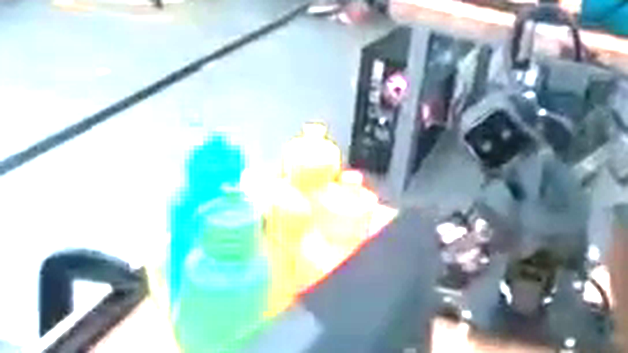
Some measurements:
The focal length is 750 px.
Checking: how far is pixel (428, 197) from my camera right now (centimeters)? 265 cm
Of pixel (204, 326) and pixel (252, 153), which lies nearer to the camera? pixel (204, 326)
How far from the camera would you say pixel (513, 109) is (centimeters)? 57 cm
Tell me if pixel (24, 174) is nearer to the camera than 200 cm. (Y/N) N
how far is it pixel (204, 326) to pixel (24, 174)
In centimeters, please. 230 cm
